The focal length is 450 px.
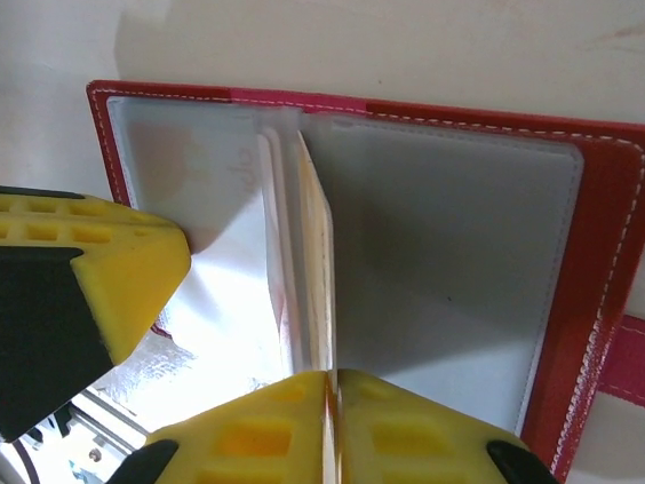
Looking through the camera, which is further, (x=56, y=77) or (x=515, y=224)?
(x=56, y=77)

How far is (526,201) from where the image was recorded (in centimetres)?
9.1

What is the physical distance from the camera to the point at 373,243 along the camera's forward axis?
0.381 feet

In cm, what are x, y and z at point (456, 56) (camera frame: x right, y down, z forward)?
(2.7, -3.8, 9.0)

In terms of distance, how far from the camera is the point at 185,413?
225mm

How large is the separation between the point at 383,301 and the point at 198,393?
125mm

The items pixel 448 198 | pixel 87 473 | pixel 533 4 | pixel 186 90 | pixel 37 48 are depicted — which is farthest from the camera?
pixel 87 473

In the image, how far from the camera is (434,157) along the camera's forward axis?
98 millimetres

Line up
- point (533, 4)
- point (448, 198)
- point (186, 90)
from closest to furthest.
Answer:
point (533, 4) → point (448, 198) → point (186, 90)

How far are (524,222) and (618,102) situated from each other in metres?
0.028

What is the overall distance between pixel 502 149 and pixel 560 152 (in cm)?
1.1

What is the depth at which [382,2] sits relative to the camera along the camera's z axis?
93mm

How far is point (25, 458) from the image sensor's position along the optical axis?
1.322 feet

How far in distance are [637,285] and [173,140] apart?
0.399ft

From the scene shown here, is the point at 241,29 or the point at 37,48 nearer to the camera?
the point at 241,29

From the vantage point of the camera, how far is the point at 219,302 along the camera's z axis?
6.18 inches

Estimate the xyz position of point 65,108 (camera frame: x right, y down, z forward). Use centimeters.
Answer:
(-9.7, -5.0, 16.8)

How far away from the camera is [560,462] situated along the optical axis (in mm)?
114

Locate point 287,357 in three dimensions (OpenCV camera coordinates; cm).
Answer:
(-1.1, 3.7, 14.5)

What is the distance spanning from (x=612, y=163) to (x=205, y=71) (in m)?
0.103

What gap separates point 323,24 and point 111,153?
0.297 ft

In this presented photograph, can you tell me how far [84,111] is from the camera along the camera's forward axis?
0.163m

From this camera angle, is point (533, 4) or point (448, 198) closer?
point (533, 4)
